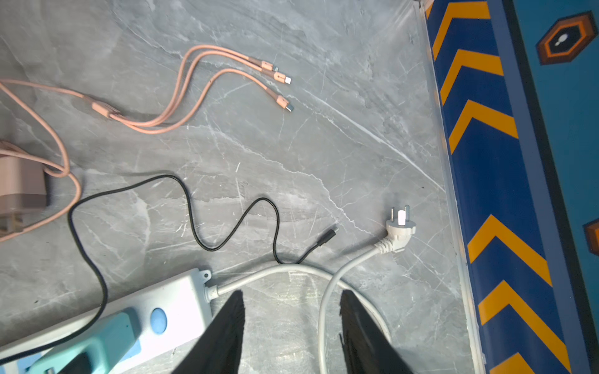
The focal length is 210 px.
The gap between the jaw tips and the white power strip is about 146 millimeters.
